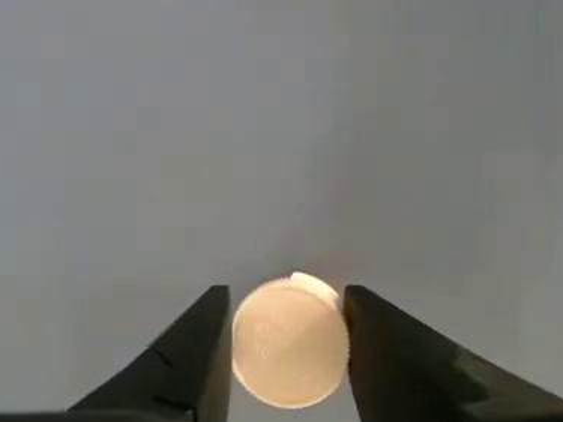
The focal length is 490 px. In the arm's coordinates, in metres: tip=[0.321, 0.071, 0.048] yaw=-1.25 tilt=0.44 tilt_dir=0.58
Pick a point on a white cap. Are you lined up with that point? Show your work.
White cap: pixel (292, 338)
Going straight down, the gripper lands at: (300, 312)
Offset right in the image ≈ -0.002 m
Offset up in the image ≈ -0.005 m
Image right, in the arm's axes = (cos(yaw), sin(yaw)) = (cos(-1.25), sin(-1.25)) = (0.315, -0.949)
Image up, in the arm's axes = (-sin(yaw), cos(yaw)) = (0.949, 0.315)
Move = offset right · image right + offset up · image up = -0.002 · (0.315, -0.949) + (-0.005) · (0.949, 0.315) = (-0.005, 0.000) m
Goal = tip + move = (0.321, 0.071) + (-0.005, 0.000) = (0.316, 0.071) m
Length of the move = √((-0.005)² + 0.000²) = 0.005 m
Lined up (within 0.02 m)? 0.005 < 0.02, so yes
